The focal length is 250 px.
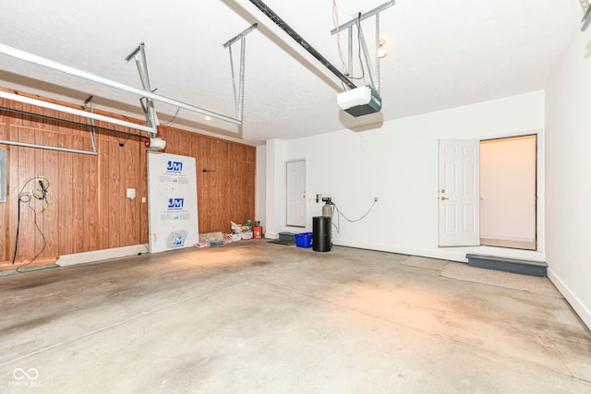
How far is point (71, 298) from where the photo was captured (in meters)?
3.01

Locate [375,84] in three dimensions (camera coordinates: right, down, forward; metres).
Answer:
(0.91, -1.28, 2.79)

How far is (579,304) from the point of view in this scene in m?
2.57

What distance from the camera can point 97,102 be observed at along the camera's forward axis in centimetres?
471

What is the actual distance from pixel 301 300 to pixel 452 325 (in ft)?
5.12

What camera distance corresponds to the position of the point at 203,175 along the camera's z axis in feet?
22.5

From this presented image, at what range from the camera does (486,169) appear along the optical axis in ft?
21.7

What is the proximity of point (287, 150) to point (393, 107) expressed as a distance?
11.7ft

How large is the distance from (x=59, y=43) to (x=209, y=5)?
2014 mm

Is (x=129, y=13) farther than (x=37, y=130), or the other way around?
(x=37, y=130)

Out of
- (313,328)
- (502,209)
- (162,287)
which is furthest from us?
(502,209)

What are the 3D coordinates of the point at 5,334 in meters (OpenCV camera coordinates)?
(-2.62, 1.24, 2.21)

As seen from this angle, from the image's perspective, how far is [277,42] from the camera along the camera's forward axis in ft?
9.29

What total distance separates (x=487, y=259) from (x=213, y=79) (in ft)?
17.9

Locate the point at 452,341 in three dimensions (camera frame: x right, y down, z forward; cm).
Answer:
(135, 124, 211)

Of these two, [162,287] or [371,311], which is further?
[162,287]

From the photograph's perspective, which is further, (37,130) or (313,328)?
(37,130)

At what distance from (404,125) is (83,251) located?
7141 millimetres

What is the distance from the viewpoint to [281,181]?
300 inches

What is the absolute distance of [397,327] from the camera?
235cm

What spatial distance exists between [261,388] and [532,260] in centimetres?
490

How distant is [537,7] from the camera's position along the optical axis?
2285 millimetres

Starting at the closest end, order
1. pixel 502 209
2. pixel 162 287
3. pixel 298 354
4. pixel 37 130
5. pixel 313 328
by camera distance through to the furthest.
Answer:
pixel 298 354, pixel 313 328, pixel 162 287, pixel 37 130, pixel 502 209
